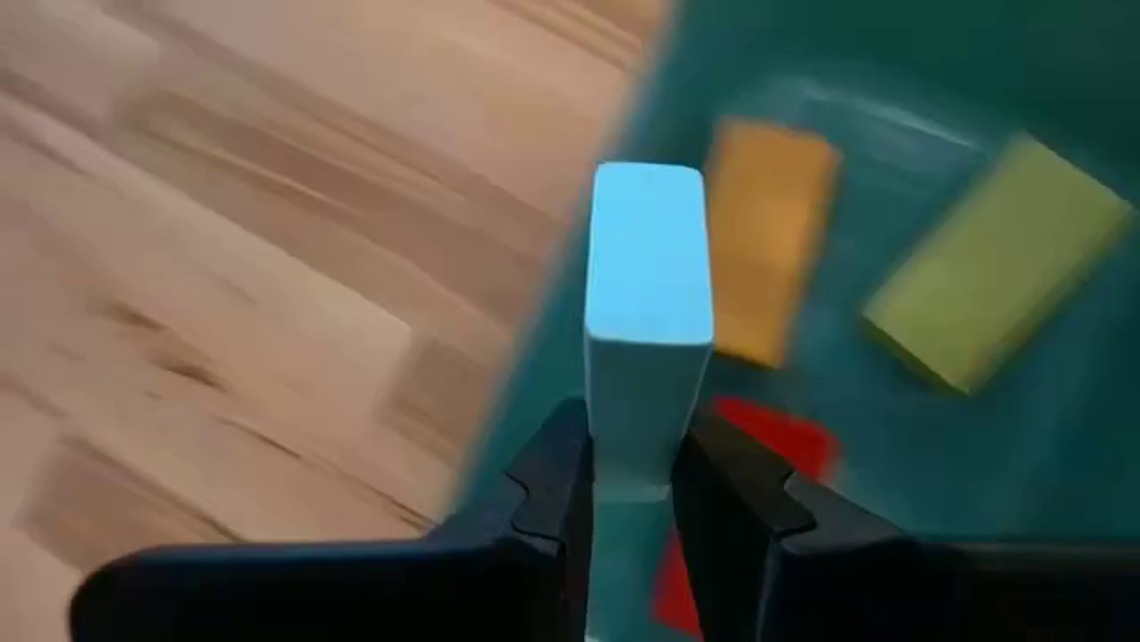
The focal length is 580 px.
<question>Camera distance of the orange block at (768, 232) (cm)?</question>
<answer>The camera is 14.8 cm from the orange block at (768, 232).</answer>
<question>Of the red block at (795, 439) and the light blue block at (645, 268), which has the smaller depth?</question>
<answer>The light blue block is nearer the lens.</answer>
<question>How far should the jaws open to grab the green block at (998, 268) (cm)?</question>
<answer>Around 3.4 cm, I'd say.</answer>
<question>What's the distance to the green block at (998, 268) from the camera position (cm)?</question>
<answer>Estimated at 14.1 cm.</answer>
